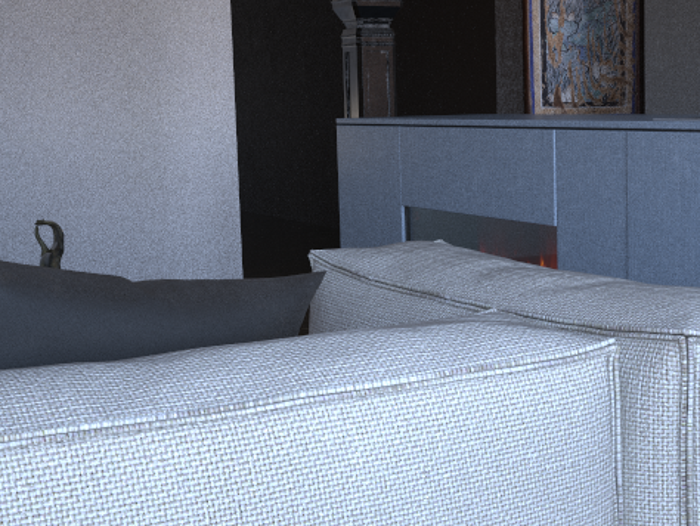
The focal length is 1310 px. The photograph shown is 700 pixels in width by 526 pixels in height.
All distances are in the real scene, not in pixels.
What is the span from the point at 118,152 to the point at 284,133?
3.83m

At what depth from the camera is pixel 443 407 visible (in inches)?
49.8

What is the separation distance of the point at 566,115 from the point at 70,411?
9.73 ft

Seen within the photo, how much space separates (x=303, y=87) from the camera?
9.71 meters

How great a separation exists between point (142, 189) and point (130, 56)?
63cm

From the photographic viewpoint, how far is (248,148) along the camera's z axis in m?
10.9

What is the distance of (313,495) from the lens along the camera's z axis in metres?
1.20

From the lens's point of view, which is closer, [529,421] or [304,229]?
[529,421]

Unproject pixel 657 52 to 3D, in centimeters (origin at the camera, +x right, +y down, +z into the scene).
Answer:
(155, -107, 650)

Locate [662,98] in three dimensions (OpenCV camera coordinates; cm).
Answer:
(157, -83, 650)

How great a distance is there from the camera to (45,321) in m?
1.39

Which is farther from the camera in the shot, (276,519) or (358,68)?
(358,68)

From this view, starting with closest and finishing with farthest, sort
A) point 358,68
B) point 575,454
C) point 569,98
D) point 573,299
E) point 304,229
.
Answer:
point 575,454 → point 573,299 → point 358,68 → point 569,98 → point 304,229

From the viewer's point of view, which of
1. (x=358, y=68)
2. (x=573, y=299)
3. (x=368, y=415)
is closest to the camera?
(x=368, y=415)

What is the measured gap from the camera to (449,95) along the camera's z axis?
25.2 feet

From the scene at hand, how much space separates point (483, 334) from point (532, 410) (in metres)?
0.10

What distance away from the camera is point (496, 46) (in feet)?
23.5

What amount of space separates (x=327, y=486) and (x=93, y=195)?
5.31 m

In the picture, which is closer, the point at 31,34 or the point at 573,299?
the point at 573,299

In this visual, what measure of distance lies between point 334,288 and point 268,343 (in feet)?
2.63

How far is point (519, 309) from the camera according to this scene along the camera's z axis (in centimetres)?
167

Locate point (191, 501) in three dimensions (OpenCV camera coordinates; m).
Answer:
(-0.14, 0.21, 1.15)

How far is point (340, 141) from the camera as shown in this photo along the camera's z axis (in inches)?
177
